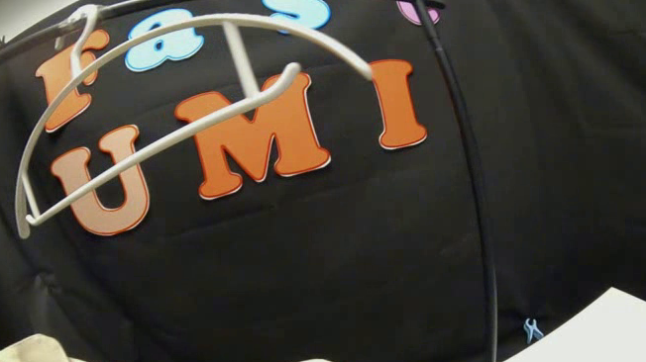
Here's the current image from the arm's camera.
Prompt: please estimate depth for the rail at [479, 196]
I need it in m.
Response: Estimated at 0.404 m.

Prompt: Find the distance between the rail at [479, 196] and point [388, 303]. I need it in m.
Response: Somewhere around 0.718 m.

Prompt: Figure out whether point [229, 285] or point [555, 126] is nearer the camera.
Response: Looks like point [229, 285].

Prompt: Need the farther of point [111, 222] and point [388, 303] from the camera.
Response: Point [388, 303] is farther.

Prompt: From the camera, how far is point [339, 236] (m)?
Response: 0.913 m from the camera.

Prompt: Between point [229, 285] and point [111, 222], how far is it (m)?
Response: 0.422 m or so.

